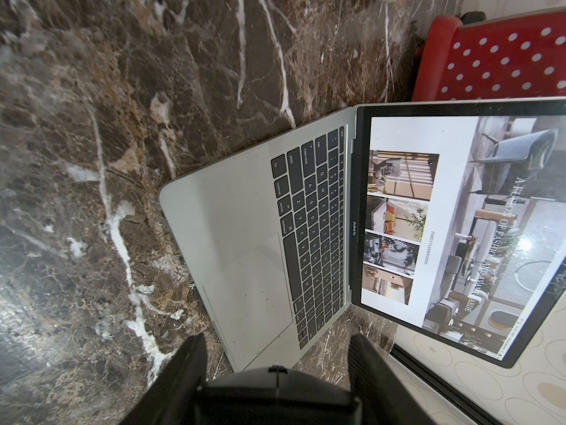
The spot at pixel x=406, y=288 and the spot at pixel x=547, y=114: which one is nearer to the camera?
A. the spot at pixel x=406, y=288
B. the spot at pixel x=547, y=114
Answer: B
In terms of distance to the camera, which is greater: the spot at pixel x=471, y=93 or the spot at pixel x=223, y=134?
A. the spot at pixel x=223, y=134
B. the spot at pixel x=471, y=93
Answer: B
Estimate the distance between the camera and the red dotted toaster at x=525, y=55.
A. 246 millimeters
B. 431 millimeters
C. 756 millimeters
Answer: A
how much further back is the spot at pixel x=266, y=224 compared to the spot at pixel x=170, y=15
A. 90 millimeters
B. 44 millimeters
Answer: A
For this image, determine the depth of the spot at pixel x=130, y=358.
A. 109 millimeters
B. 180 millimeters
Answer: B
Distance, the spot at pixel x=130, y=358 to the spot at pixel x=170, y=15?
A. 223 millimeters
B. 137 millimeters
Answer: A
